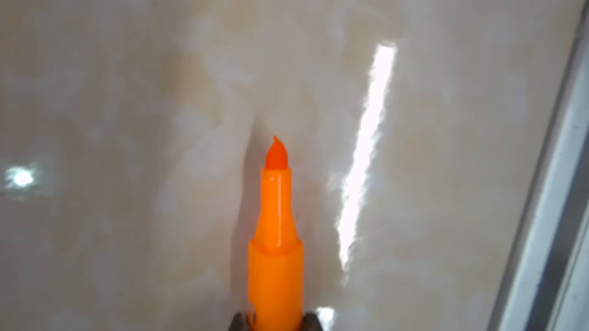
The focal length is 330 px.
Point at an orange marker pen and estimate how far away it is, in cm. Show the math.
Position in the image: (277, 250)
Endpoints: (248, 287), (302, 287)
Size in pixels = 302 - 248 = 54 px
True size ~ 1.4 cm
Distance from the camera = focal length * true size / size in pixels = 330 * 1.4 / 54 = 8.6 cm
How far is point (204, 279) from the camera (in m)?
0.102
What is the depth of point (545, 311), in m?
0.109
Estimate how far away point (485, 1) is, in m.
0.095
